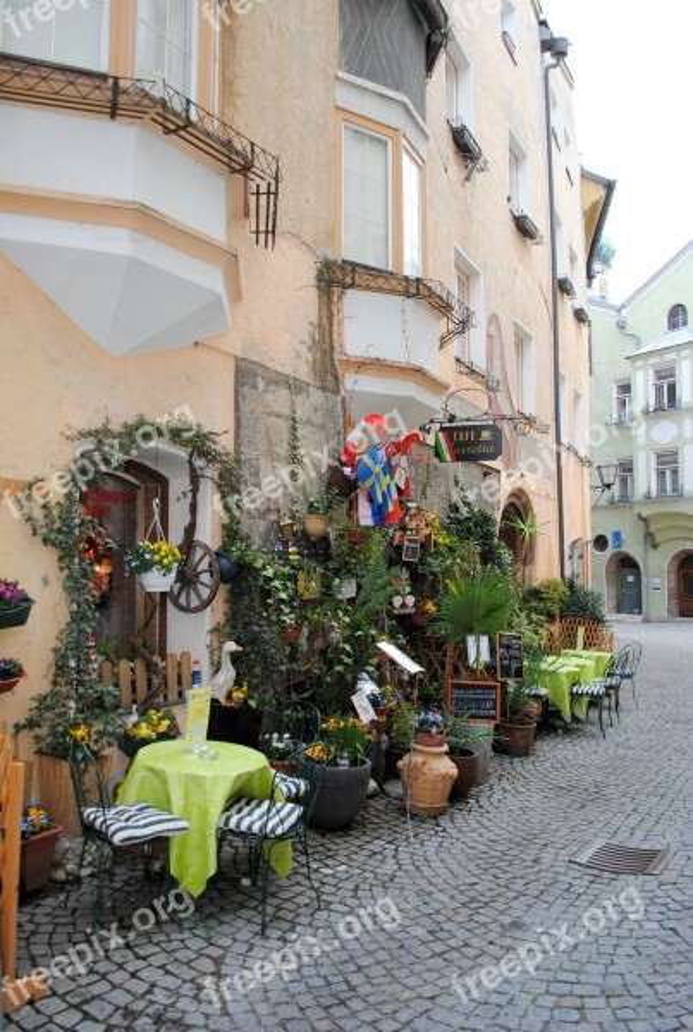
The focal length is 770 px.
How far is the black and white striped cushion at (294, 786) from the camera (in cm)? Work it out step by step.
Edge pixels: (275, 786), (309, 786)
Physical size ≈ 21.0 cm
Size in pixels = 309 − 275 = 34 px
Depth = focal length × physical size ÷ size in pixels = 770 × 21.0 ÷ 34 = 475.6 cm
